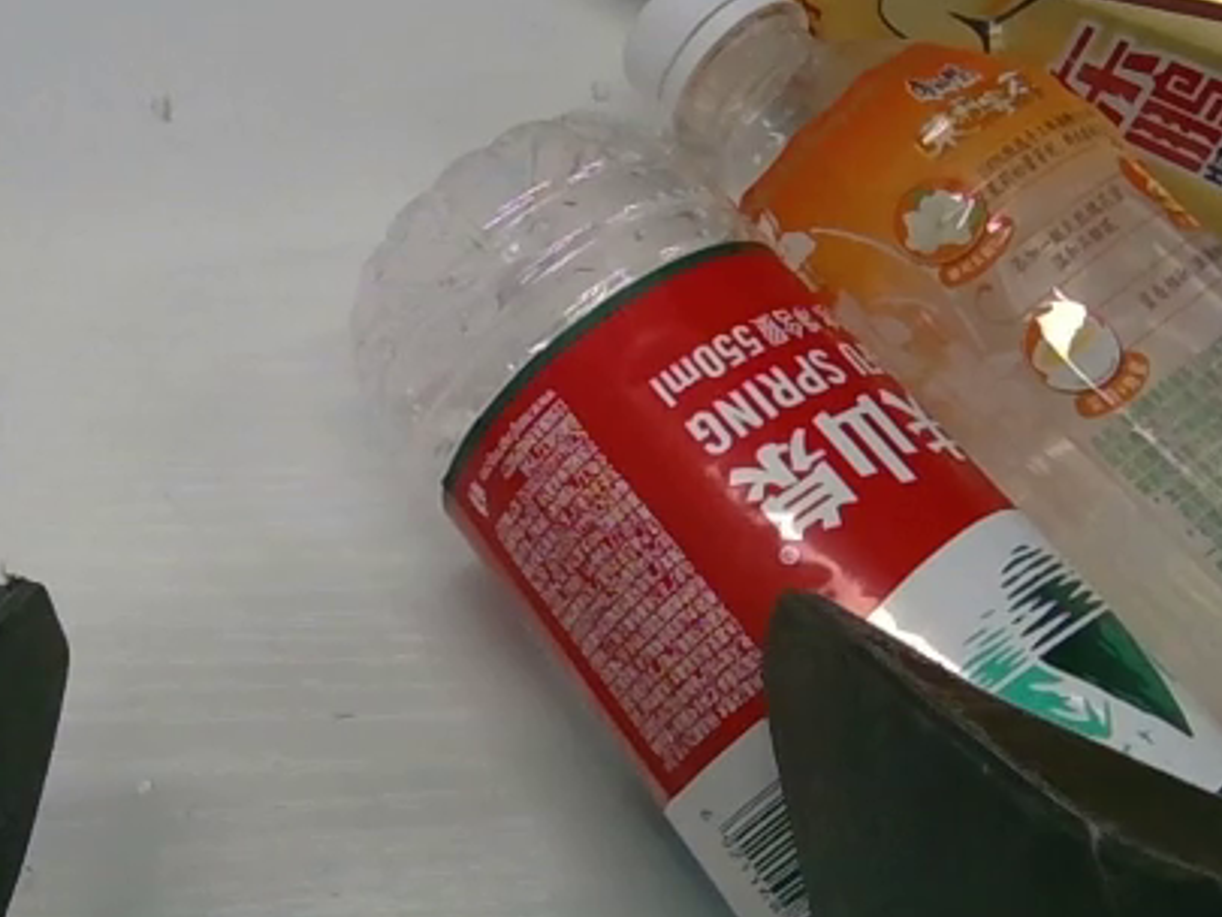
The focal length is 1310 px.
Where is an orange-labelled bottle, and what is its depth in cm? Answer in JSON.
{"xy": [1084, 363], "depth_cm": 18.2}
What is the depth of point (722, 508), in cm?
16.2
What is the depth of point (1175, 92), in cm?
21.9
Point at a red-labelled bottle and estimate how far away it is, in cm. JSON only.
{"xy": [719, 481], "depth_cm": 16.3}
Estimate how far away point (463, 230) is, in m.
0.184
